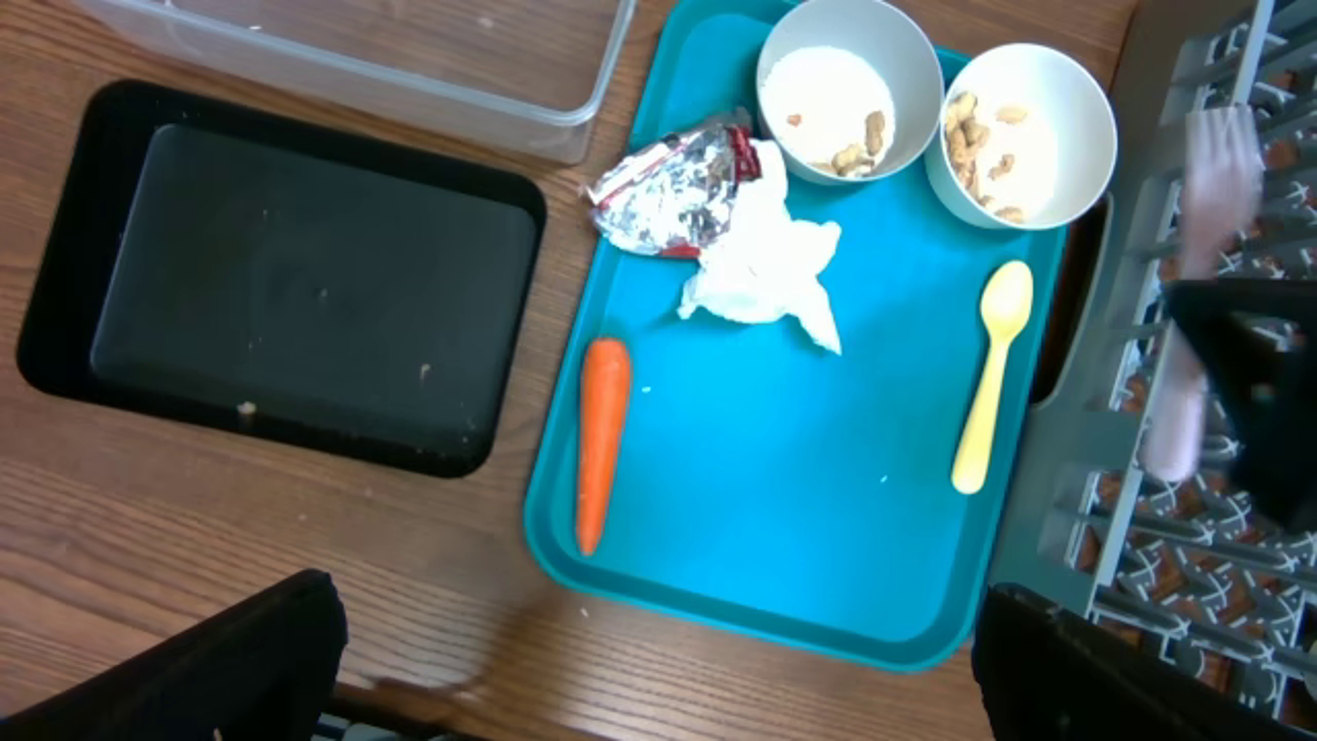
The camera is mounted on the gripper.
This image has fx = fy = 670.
[request] How many centimetres is the foil wrapper from the camera along each axis? The axes are x right, y forward, z up; give signed x, y, z.
[reply] 0.3, 41.3, 10.9
[request] Where in 3D space is the carrot, relative to the camera? Use the camera axes x right, y forward, z up and give the answer in centimetres.
[reply] -3.3, 40.8, 0.1
